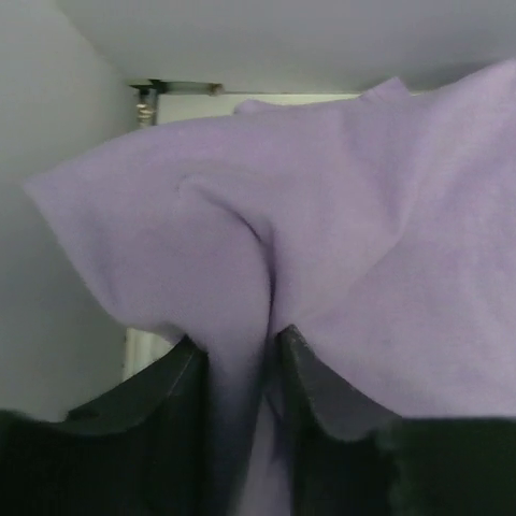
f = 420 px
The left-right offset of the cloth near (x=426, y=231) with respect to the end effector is 7.5 centimeters right.
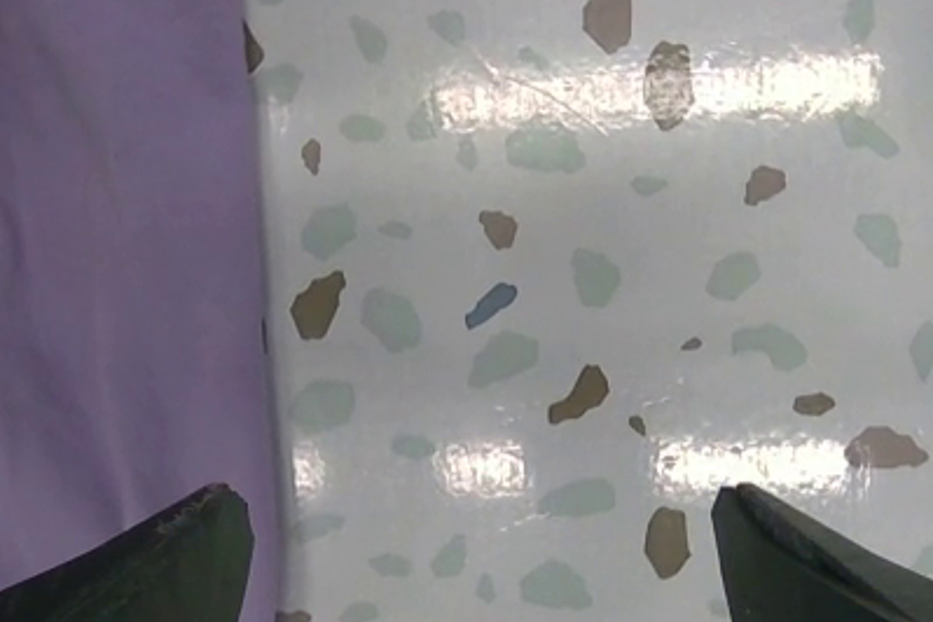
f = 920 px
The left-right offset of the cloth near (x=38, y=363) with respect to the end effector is 12.1 centimeters left.
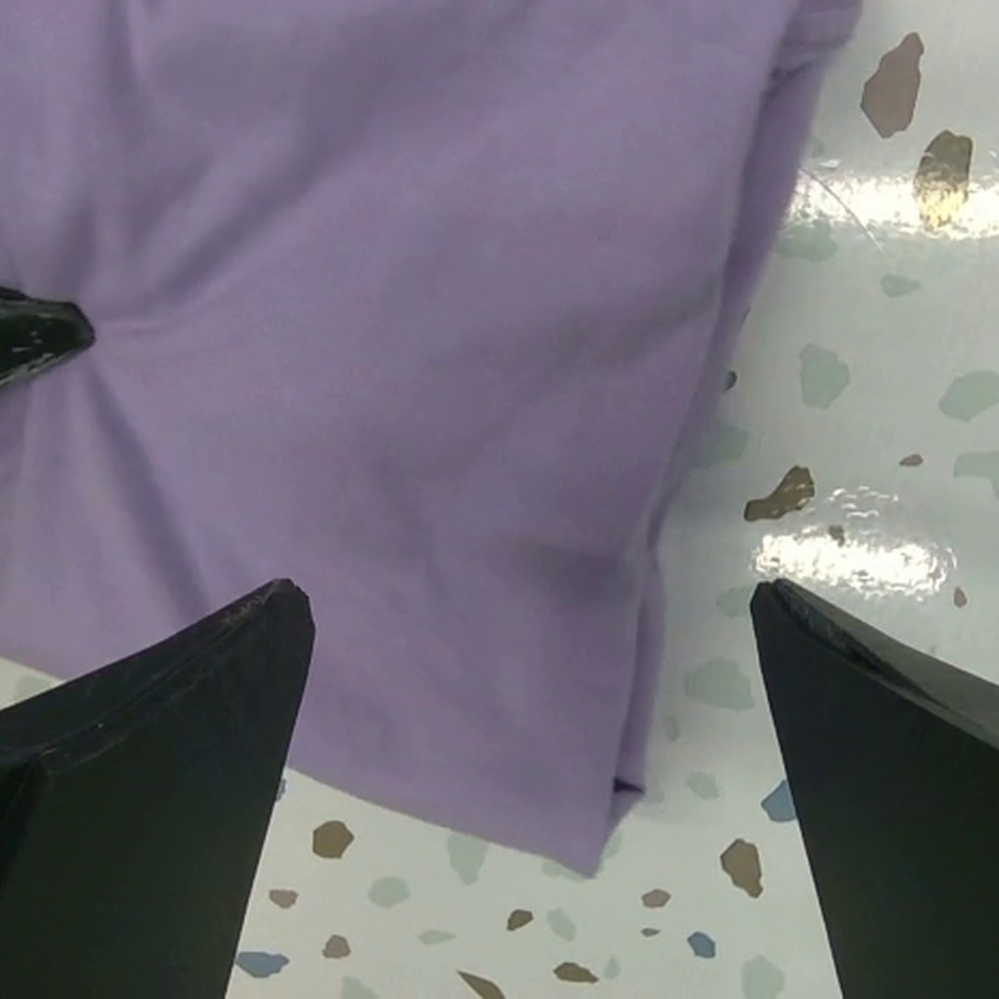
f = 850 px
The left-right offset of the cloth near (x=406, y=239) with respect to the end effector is 2.7 centimeters left.
